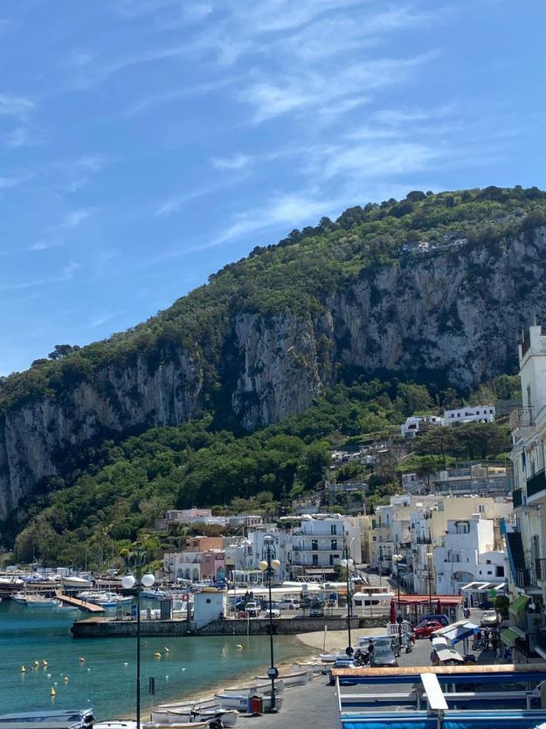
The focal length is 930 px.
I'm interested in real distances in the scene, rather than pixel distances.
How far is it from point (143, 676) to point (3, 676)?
995 centimetres

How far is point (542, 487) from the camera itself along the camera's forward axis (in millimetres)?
23678

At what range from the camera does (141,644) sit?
6424 cm

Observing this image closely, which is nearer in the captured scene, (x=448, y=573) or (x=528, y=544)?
(x=528, y=544)

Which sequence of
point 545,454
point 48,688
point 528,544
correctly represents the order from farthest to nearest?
point 48,688
point 528,544
point 545,454

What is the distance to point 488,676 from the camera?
741 inches

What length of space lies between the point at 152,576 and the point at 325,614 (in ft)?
157

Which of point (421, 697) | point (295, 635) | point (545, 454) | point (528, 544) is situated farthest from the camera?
point (295, 635)

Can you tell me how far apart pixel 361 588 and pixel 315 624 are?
855 cm

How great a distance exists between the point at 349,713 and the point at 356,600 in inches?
2151

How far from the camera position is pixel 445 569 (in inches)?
2705

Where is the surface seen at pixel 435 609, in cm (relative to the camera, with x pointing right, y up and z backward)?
(1056, -1592, -6049)

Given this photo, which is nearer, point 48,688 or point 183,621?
point 48,688

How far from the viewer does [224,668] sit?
5010cm

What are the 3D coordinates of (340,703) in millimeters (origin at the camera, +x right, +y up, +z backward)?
(1226, -6171, -16977)

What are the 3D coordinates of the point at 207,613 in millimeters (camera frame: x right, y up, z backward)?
(-4920, -18673, -70081)

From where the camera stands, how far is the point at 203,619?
69.8m

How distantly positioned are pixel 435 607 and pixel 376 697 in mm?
44485

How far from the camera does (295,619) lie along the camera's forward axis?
220 ft

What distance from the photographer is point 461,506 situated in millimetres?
74884

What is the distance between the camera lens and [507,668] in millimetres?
19507

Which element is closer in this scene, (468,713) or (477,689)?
(468,713)

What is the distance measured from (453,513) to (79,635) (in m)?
30.7
